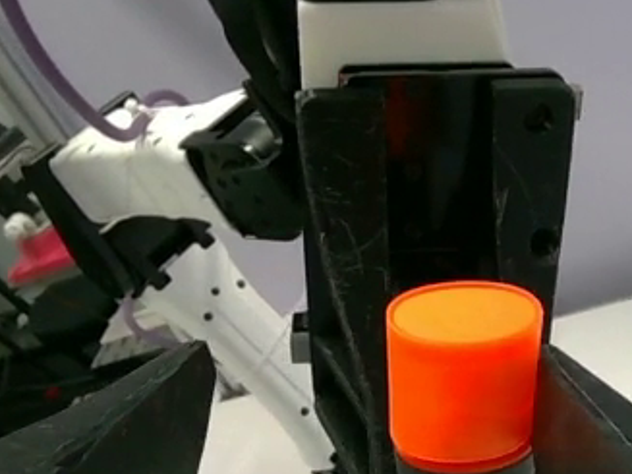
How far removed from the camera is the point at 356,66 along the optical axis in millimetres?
214

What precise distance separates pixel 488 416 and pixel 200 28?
0.653 m

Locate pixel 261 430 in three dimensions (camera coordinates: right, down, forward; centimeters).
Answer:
(-6.2, 22.5, 88.5)

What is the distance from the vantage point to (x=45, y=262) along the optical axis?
4.947ft

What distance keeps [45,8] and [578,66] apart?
0.502 meters

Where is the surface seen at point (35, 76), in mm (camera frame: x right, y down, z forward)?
(-274, -158, 782)

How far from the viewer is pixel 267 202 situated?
1.112 ft

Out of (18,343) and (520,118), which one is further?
(18,343)

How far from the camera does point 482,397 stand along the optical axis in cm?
12.8

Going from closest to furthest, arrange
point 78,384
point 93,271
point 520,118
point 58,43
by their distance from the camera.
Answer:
1. point 520,118
2. point 93,271
3. point 58,43
4. point 78,384

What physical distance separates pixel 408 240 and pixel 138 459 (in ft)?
0.411

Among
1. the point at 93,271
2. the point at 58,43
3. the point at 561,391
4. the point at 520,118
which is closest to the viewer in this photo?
the point at 561,391

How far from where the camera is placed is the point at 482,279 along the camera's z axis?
8.62 inches

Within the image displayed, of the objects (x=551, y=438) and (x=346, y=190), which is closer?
(x=551, y=438)

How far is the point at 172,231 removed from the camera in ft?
1.840

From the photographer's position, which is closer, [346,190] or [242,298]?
[346,190]

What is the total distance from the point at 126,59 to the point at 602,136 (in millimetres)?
470

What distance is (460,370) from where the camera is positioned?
12.6 cm

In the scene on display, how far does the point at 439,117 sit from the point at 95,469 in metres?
0.140

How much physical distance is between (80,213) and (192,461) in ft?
1.380

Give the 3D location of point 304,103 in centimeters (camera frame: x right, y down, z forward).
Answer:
(-0.3, -3.3, 19.4)

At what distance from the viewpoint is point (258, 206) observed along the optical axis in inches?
13.66

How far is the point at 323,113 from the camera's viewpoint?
7.62 inches
